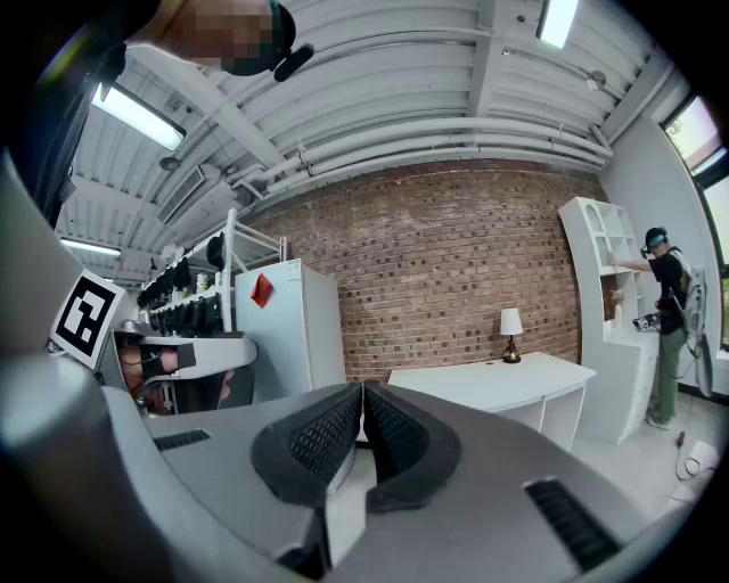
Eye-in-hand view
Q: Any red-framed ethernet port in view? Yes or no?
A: No.
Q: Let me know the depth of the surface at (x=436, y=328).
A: 122.2cm.
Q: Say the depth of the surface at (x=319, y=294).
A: 102.3cm.
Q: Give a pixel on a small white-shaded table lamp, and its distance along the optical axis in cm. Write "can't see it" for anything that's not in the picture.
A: (x=512, y=322), 94.8cm
